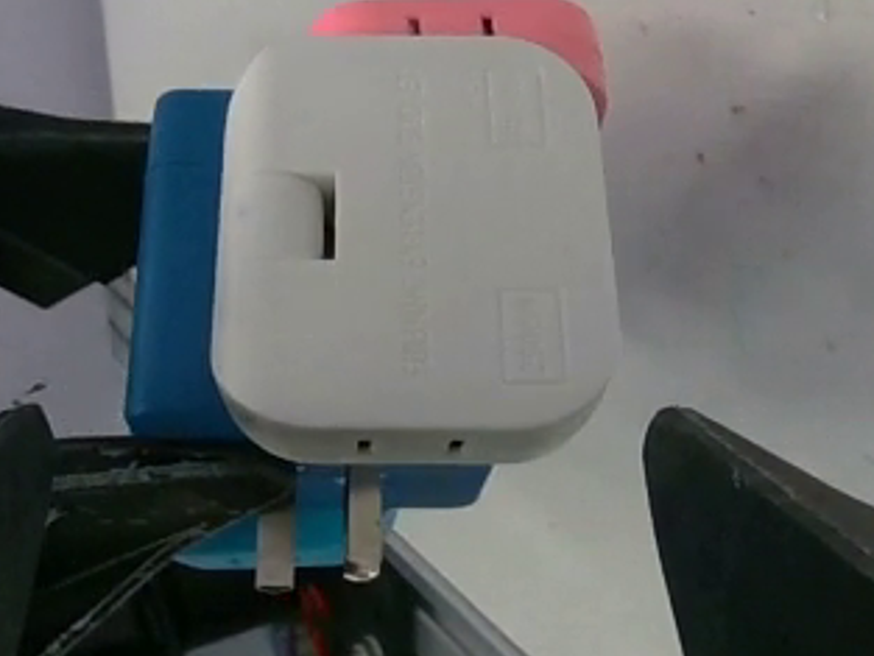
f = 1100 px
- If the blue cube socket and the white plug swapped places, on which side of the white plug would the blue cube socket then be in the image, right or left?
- right
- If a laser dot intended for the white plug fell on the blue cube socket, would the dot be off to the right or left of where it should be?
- left
